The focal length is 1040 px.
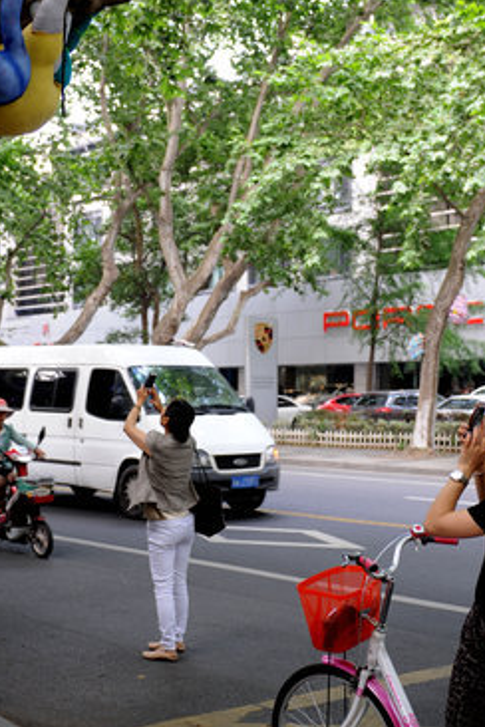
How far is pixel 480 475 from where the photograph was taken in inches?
140

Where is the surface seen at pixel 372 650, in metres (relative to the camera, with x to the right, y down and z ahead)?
(0.49, 1.08, 3.93)

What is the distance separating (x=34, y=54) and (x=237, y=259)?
27.5 m

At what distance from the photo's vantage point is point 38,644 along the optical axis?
7145 mm

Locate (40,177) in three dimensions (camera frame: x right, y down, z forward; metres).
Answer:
(-5.73, -5.28, 29.46)

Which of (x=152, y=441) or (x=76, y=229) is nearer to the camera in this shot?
(x=152, y=441)

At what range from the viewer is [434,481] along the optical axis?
2000cm

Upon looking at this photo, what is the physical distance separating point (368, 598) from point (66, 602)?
5115mm

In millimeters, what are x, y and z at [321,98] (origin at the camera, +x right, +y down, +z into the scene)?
(1491, -5039, 19670)

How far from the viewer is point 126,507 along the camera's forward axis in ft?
43.5

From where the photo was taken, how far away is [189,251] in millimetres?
39806

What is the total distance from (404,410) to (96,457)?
19.5 meters

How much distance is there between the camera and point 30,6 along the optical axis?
4996 mm

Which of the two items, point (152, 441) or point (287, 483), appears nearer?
point (152, 441)

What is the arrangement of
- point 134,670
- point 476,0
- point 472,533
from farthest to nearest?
point 476,0
point 134,670
point 472,533

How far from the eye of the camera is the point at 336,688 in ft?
13.4

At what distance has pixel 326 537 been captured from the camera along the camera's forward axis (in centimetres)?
1195

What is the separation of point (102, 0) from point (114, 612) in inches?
185

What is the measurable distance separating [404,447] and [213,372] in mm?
13028

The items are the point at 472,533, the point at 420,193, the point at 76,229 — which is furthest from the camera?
the point at 76,229

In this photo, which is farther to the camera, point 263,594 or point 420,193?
point 420,193

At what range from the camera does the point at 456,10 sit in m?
18.1

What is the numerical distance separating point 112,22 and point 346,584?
395 inches
